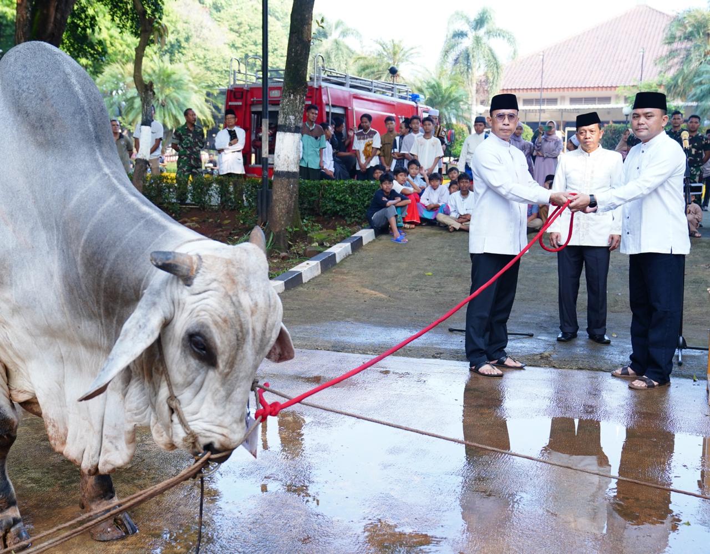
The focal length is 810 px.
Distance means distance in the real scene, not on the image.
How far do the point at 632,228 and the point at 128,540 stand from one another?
13.4 ft

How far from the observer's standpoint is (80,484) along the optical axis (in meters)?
3.49

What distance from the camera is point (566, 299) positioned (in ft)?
22.1

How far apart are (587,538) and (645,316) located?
2.91 meters

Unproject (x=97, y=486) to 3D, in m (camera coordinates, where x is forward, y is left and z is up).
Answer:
(3.34, 1.06, -0.86)

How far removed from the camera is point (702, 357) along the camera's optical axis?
6.26m

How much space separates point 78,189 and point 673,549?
269 cm

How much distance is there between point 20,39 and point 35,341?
9.26 meters

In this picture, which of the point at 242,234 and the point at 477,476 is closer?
the point at 477,476

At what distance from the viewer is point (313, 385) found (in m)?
5.30

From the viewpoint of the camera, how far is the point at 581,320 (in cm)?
763

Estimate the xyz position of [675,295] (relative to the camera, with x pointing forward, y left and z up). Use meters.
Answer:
(5.59, -2.21, -0.13)

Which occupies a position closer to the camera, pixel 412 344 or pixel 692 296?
pixel 412 344

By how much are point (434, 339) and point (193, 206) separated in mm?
7016

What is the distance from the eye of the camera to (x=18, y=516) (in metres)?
3.23

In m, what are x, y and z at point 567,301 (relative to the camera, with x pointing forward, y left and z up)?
(6.73, -1.76, -0.20)

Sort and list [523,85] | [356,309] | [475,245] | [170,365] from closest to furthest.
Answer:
[170,365]
[475,245]
[356,309]
[523,85]

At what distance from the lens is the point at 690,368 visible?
5.98 m

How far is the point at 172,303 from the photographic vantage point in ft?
8.28

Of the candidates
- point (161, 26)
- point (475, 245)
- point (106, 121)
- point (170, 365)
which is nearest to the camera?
point (170, 365)

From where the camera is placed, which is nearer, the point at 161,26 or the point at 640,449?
the point at 640,449

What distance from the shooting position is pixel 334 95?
14.9 metres

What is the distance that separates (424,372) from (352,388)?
2.17ft
